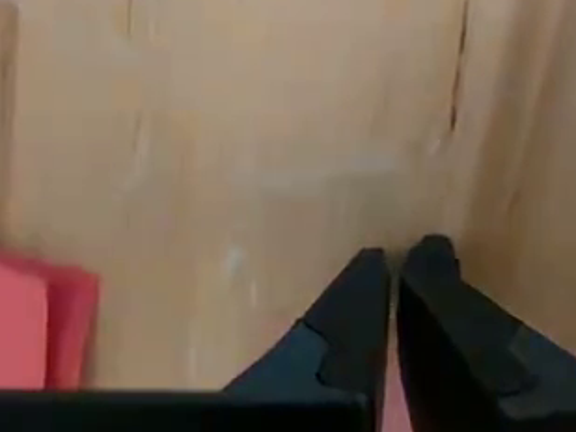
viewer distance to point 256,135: 11.1 centimeters.
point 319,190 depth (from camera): 11.0 centimeters.
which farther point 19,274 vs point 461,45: Point 19,274.
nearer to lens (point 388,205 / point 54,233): Point 388,205.
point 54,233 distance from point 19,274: 1.2 centimeters.
